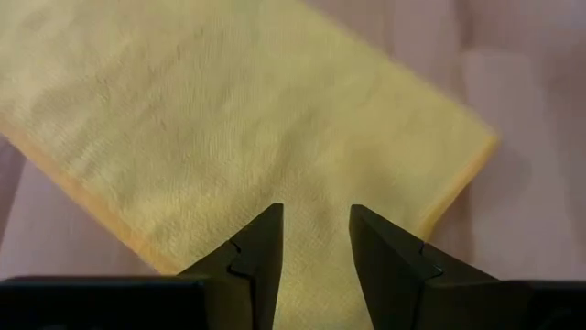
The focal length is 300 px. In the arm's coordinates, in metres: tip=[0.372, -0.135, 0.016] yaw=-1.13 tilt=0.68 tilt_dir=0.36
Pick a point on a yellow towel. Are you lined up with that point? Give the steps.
Yellow towel: pixel (198, 110)
Going straight down, the gripper lands at: (314, 228)
Gap right in the image ≈ -0.057 m
Gap up in the image ≈ 0.057 m
Image right, in the arm's axes = (cos(yaw), sin(yaw)) = (cos(-1.13), sin(-1.13)) = (0.427, -0.904)
Image up, in the arm's axes = (-sin(yaw), cos(yaw)) = (0.904, 0.427)
Move = gap right × image right + gap up × image up = -0.057 × (0.427, -0.904) + 0.057 × (0.904, 0.427) = (0.027, 0.076) m
Target = tip + move = (0.372, -0.135) + (0.027, 0.076) = (0.399, -0.059) m
Length of the move = √(0.027² + 0.076²) = 0.081 m
Lined up (within 0.02 m)? 0.081 ≥ 0.02, so no
